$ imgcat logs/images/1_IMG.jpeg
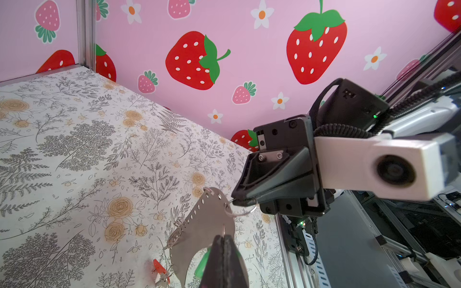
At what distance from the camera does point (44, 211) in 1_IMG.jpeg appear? Approx. 242 millimeters
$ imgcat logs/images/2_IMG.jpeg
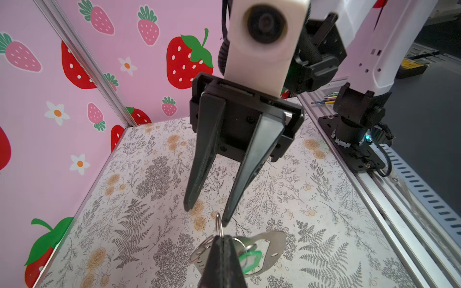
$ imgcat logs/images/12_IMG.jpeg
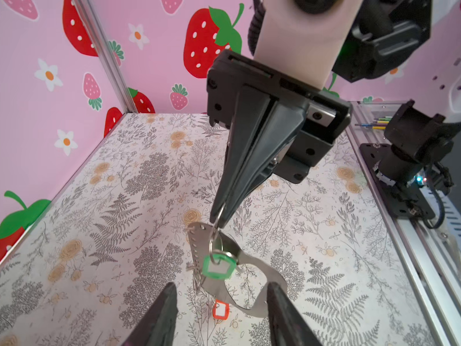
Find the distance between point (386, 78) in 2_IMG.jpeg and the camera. Approx. 301 millimeters
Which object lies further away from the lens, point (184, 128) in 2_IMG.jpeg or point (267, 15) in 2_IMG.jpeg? Point (184, 128) in 2_IMG.jpeg
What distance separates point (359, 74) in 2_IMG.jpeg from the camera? Approx. 321 millimeters
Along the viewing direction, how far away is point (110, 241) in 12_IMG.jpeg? Approx. 368 millimeters
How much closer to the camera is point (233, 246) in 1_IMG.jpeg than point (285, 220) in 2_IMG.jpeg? 262 millimeters
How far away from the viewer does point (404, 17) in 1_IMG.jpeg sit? Approx. 458 millimeters
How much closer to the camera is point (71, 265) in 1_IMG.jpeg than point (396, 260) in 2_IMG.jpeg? 56 millimeters
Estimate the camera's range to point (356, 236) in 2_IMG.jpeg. Approx. 303 millimeters
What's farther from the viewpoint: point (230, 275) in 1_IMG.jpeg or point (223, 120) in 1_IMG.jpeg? Point (223, 120) in 1_IMG.jpeg
